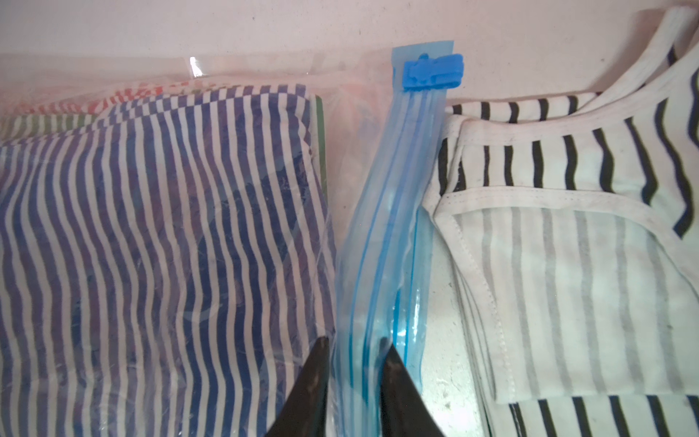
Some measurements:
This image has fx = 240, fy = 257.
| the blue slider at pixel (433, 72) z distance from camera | 14.3cm. |
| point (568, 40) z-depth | 15.5cm. |
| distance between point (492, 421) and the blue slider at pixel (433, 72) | 18.7cm. |
